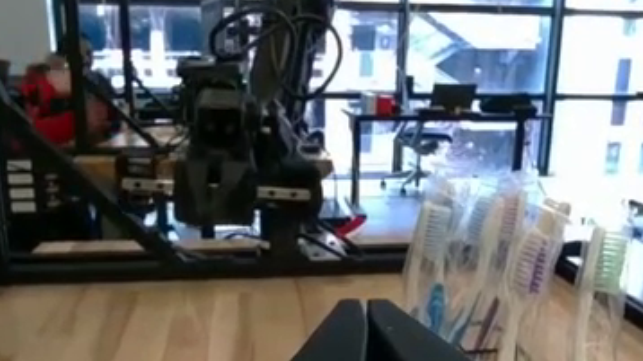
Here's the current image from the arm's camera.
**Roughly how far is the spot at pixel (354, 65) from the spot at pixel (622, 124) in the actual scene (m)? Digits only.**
2.17

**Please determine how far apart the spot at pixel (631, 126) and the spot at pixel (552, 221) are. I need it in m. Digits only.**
4.94

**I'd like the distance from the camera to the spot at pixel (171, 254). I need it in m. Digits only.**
0.74

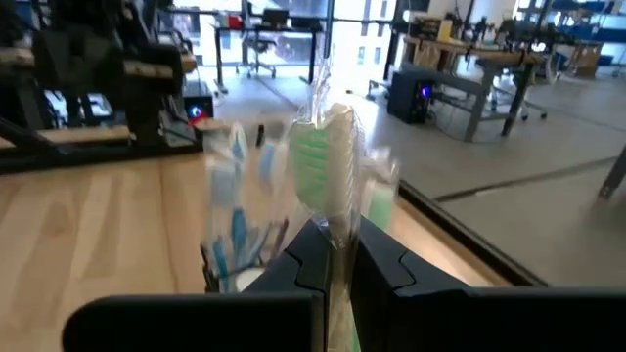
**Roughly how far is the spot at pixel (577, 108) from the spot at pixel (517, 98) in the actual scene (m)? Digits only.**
1.60

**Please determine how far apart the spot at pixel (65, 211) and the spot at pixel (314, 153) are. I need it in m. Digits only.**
0.47

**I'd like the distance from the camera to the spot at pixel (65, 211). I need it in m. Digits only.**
0.42

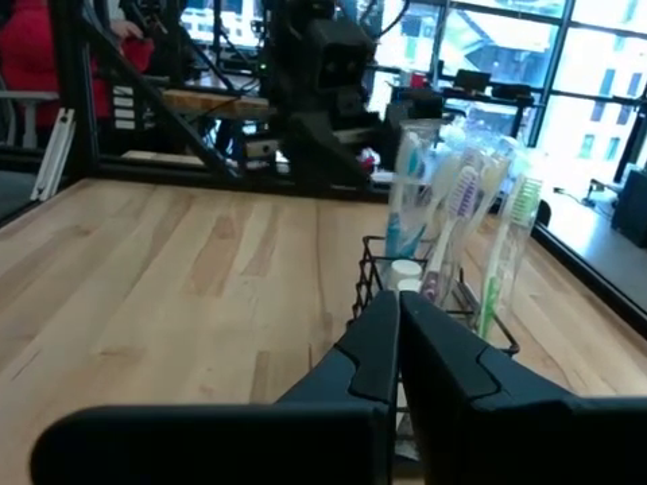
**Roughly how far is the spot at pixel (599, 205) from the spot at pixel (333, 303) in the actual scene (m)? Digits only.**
3.72

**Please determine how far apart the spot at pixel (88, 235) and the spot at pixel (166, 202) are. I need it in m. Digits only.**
0.14

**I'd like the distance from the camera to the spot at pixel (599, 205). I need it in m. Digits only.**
3.39

